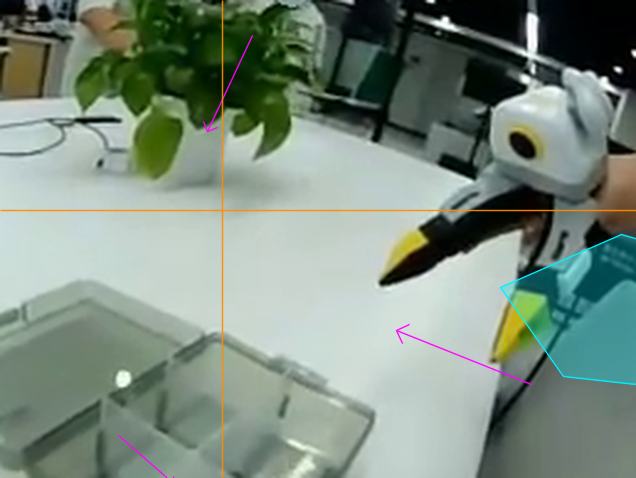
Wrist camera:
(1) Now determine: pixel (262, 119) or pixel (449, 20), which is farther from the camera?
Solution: Pixel (449, 20).
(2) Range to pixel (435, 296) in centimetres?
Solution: 62.2 centimetres.
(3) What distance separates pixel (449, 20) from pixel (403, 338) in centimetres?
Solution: 579.3 centimetres.
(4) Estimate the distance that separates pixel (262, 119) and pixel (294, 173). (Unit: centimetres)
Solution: 32.0 centimetres.
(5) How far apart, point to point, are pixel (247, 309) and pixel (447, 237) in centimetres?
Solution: 19.2 centimetres.
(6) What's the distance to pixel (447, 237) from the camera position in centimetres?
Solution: 36.1 centimetres.
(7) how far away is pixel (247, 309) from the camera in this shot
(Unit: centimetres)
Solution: 45.6 centimetres.
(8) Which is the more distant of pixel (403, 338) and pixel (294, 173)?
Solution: Pixel (294, 173).
